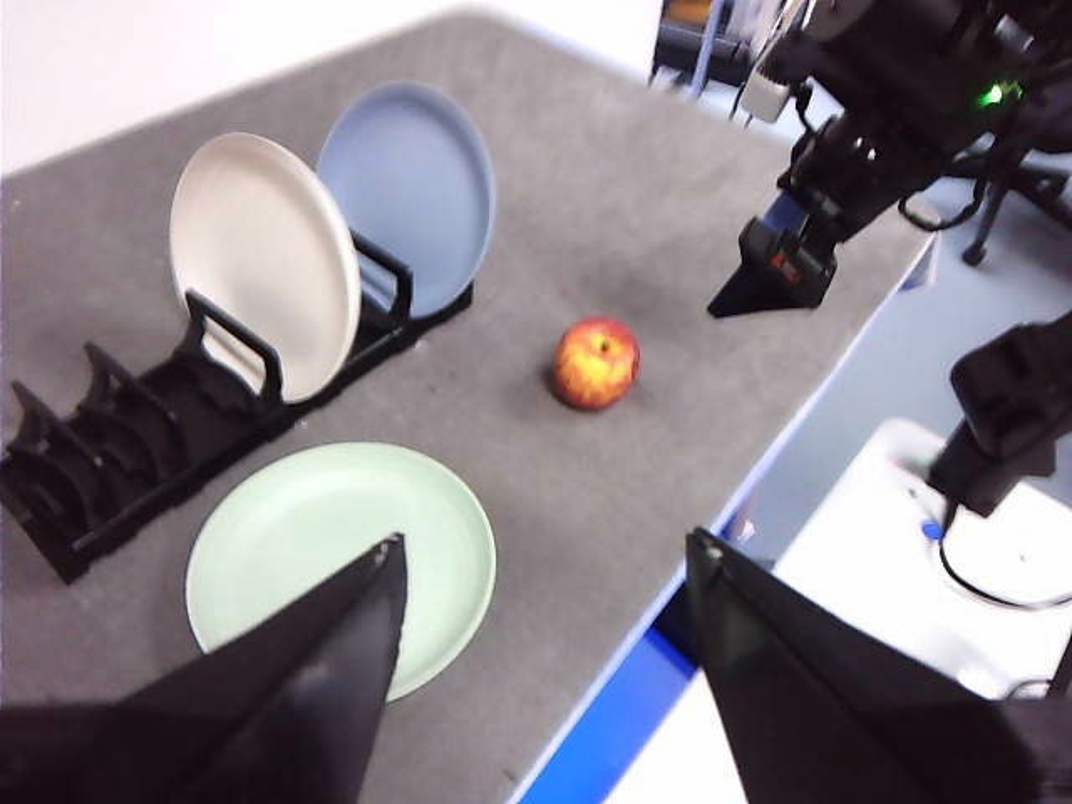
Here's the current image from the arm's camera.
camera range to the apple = 62.7 cm
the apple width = 7.0 cm
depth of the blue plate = 68.3 cm
